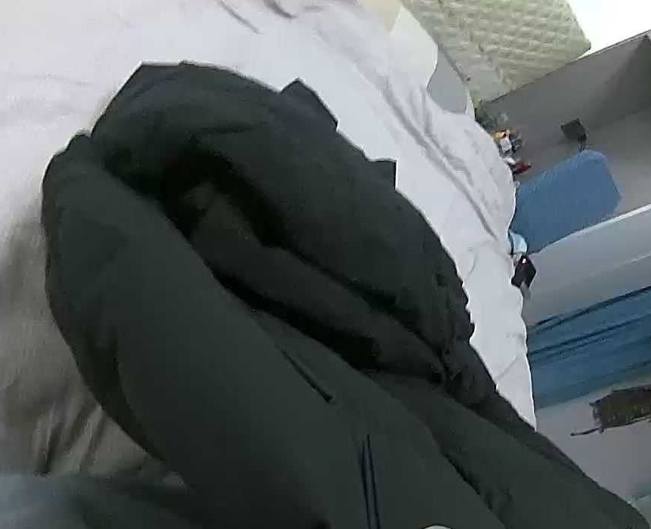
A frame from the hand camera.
Q1. Estimate the distance from the camera to point [565, 234].
A. 3.25 m
B. 0.32 m
C. 1.51 m
D. 0.70 m
A1. C

Q2. Between point [554, 184] and point [561, 249], what's the distance?
A. 0.72 m
B. 0.41 m
A2. B

Q3. Which is farther from the spot the photo was taken from, point [561, 249] or point [554, 184]?
A. point [554, 184]
B. point [561, 249]
A3. B

Q4. For this image, determine the depth of point [14, 126].
A. 0.32 m
B. 0.17 m
A4. A

Q5. Identify whichever of point [555, 127] and point [578, 339] lies farther from the camera.
A. point [555, 127]
B. point [578, 339]
A5. B

Q6. From the camera, how far is point [637, 149]?
A. 2.22 m
B. 1.45 m
C. 0.62 m
D. 0.95 m
A6. B

Q7. Determine the distance from point [637, 149] to point [14, 126].
A. 1.86 m
B. 0.86 m
C. 0.40 m
A7. A

